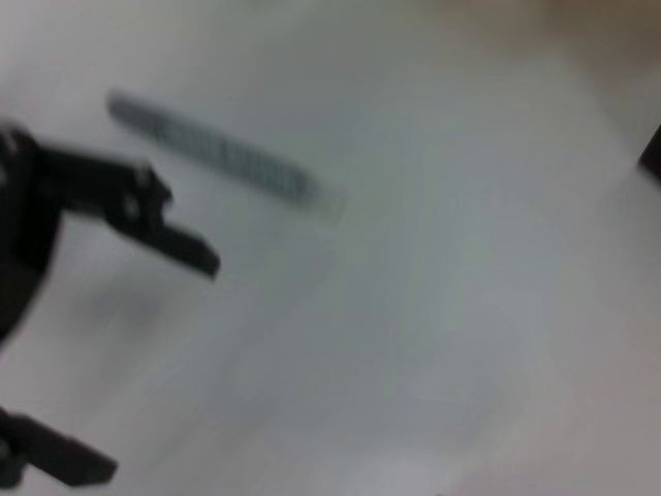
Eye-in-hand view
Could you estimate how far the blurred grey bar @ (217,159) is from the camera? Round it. 11 inches
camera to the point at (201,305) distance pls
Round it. 11 inches
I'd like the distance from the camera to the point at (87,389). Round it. 11 inches
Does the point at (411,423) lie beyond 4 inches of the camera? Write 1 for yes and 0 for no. 1
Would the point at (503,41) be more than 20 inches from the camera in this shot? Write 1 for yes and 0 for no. 0
